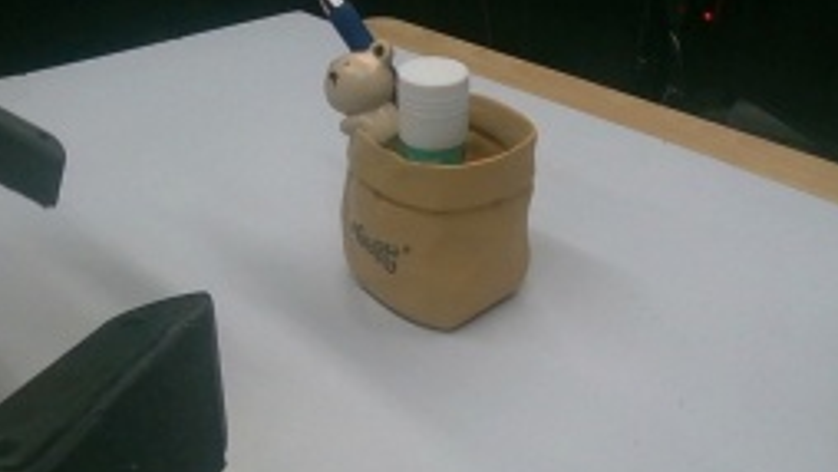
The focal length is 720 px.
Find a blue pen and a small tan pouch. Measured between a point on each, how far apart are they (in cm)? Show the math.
Blue pen: at (338, 8), depth ≈ 28.8 cm
Small tan pouch: at (433, 219), depth ≈ 27.0 cm
Offset in the image plane ≈ 9.5 cm
Depth offset = 28.8 − 27.0 = 1.8 cm
Straight-line distance = √(offset in the image plane² + depth offset²) = √(9.5² + 1.8²) = 9.7 cm
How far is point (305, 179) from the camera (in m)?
0.409
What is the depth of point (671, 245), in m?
0.361
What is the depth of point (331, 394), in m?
0.270
